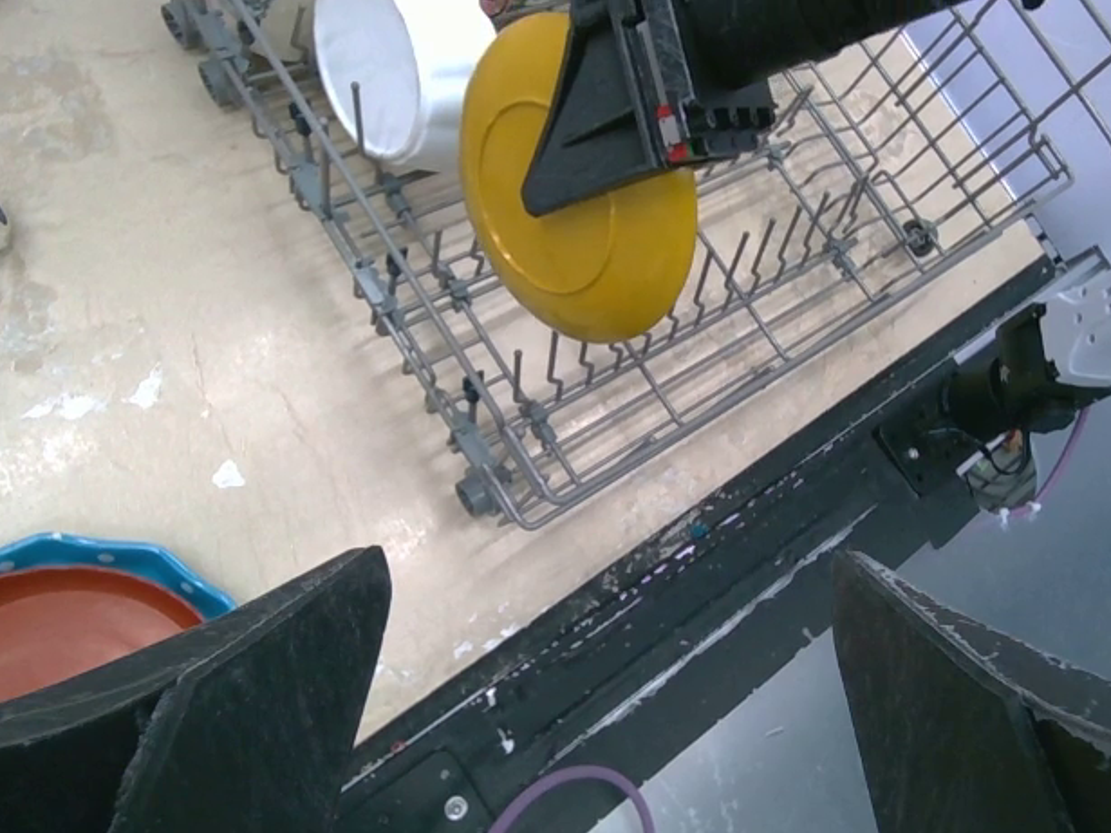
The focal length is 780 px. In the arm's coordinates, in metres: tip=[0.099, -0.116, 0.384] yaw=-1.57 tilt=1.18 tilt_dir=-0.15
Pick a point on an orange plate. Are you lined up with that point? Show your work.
Orange plate: pixel (42, 622)
Spot straight below the gripper: (419, 650)
Gap right in the picture ≈ -0.197 m
Gap up in the picture ≈ 0.007 m
Picture right, in the arm's axes = (cos(yaw), sin(yaw)) = (cos(-1.57), sin(-1.57)) = (0.001, -1.000)
Picture up, in the arm's axes = (-sin(yaw), cos(yaw)) = (1.000, 0.001)
Move = gap right · picture right + gap up · picture up = -0.197 · (0.001, -1.000) + 0.007 · (1.000, 0.001) = (0.007, 0.197) m
Goal = tip + move = (0.099, -0.116) + (0.007, 0.197) = (0.106, 0.081) m
Length of the move = √(0.007² + 0.197²) = 0.197 m
Lined up (within 0.02 m)? 0.197 ≥ 0.02, so no
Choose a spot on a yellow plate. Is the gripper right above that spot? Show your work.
Yellow plate: pixel (589, 261)
Spot straight below the gripper: (419, 650)
Gap right in the picture ≈ 0.039 m
Gap up in the picture ≈ 0.160 m
Picture right, in the arm's axes = (cos(yaw), sin(yaw)) = (cos(-1.57), sin(-1.57)) = (0.001, -1.000)
Picture up, in the arm's axes = (-sin(yaw), cos(yaw)) = (1.000, 0.001)
Move = gap right · picture right + gap up · picture up = 0.039 · (0.001, -1.000) + 0.160 · (1.000, 0.001) = (0.160, -0.039) m
Goal = tip + move = (0.099, -0.116) + (0.160, -0.039) = (0.259, -0.155) m
Length of the move = √(0.160² + (-0.039)²) = 0.165 m
Lined up (within 0.02 m)? 0.165 ≥ 0.02, so no
